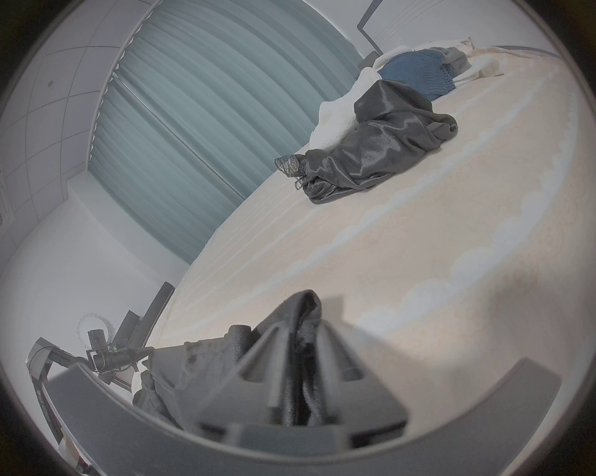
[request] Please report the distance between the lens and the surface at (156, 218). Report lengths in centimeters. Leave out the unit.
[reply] 173.1
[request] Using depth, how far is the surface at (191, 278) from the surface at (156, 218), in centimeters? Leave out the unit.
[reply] 181.3
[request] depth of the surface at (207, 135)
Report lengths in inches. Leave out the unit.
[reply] 47.1
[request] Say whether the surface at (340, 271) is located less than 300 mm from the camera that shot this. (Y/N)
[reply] Y
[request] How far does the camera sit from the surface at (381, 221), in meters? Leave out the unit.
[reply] 0.116
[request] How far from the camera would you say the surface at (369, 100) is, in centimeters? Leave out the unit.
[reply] 13.1
